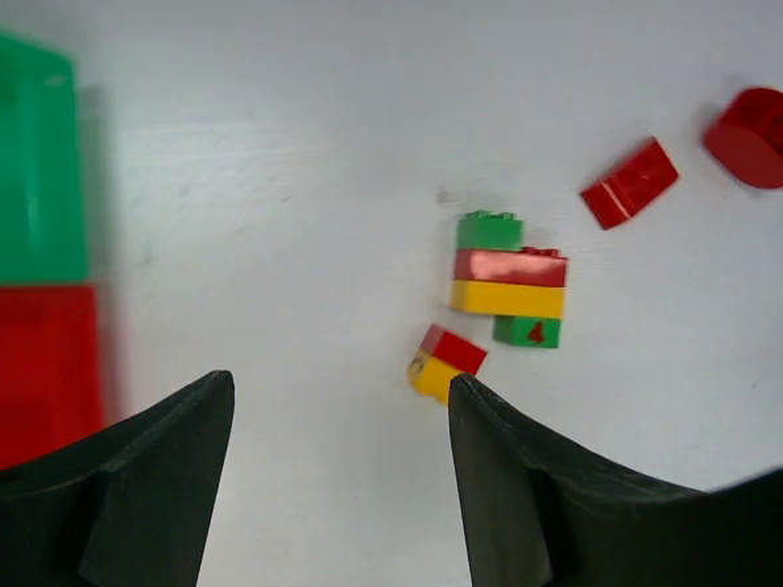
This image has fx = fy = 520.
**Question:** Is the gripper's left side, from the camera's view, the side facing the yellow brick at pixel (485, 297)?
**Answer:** No

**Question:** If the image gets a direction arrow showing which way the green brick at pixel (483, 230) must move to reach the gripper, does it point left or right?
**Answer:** Left

